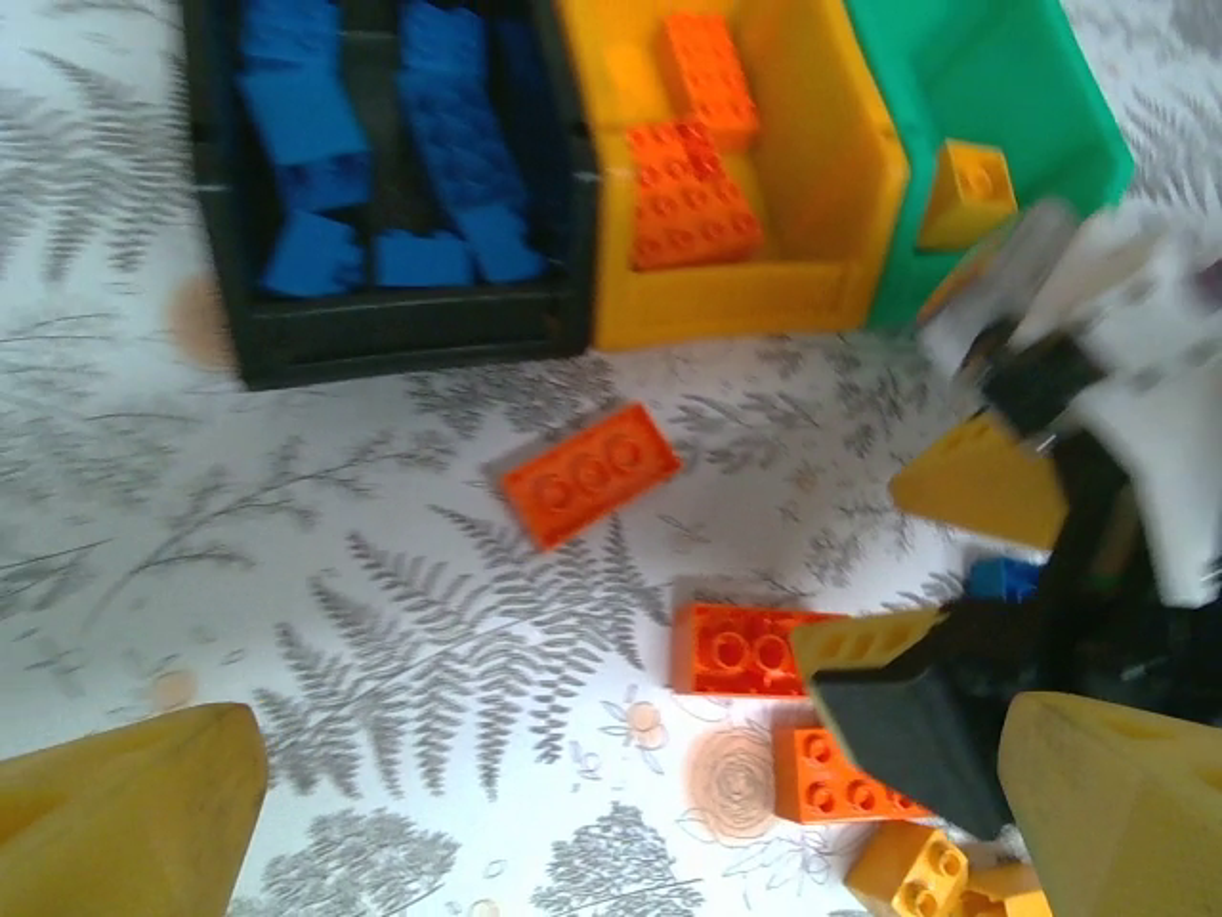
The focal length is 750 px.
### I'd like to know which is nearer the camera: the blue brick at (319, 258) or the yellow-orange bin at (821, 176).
blue brick

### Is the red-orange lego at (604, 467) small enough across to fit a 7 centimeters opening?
yes

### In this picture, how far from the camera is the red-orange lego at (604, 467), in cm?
28.1

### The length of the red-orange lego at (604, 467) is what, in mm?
65

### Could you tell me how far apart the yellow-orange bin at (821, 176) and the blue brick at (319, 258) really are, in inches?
8.0

